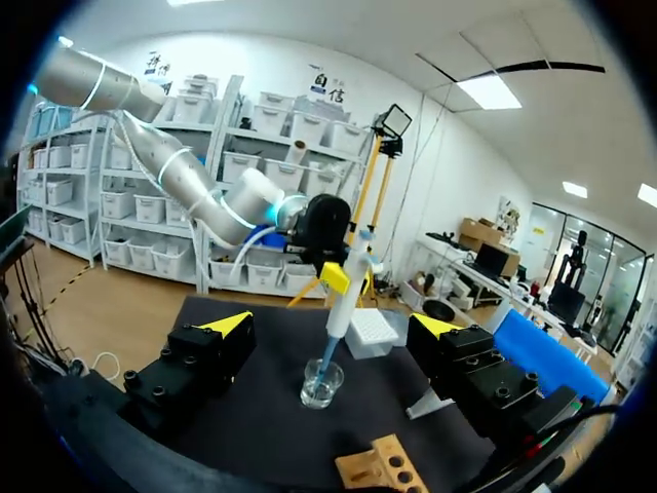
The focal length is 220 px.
Question: In three-dimensional space, how far apart are pixel (281, 314) and pixel (383, 84)?
Answer: Pixel (383, 84) lies at a distance from pixel (281, 314) of about 2.6 m.

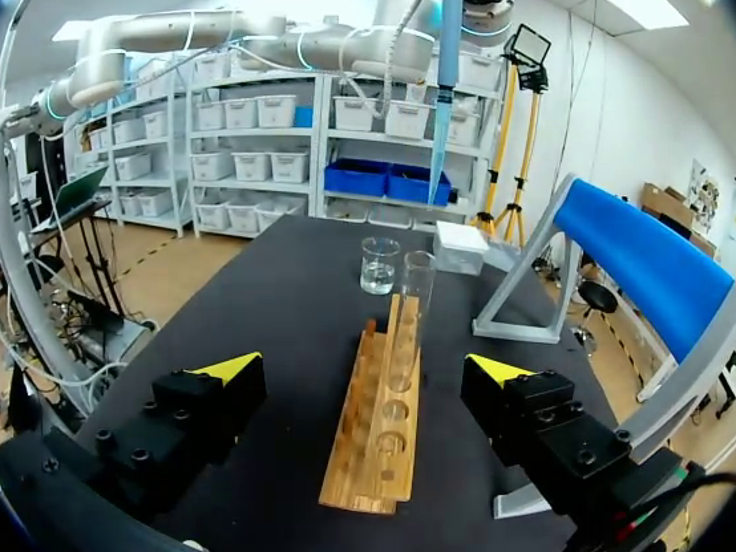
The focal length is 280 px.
Question: In three-dimensional space, how far apart are pixel (448, 63) and pixel (209, 150)?
Answer: Pixel (209, 150) lies at a distance from pixel (448, 63) of about 2.8 m.

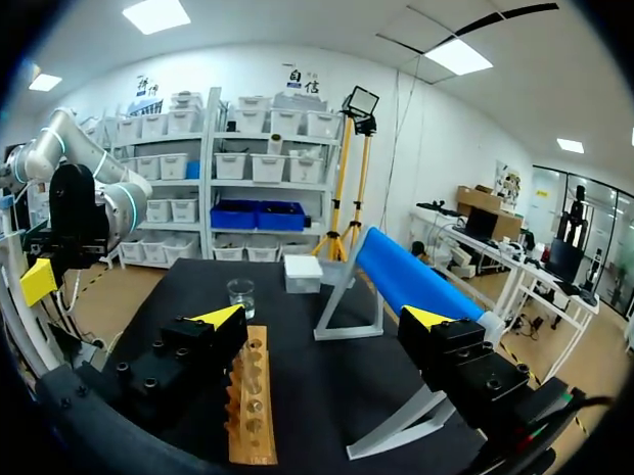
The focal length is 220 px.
Question: In three-dimensional space, how far apart are pixel (373, 171) and pixel (411, 220)?
Answer: Pixel (411, 220) lies at a distance from pixel (373, 171) of about 0.9 m.

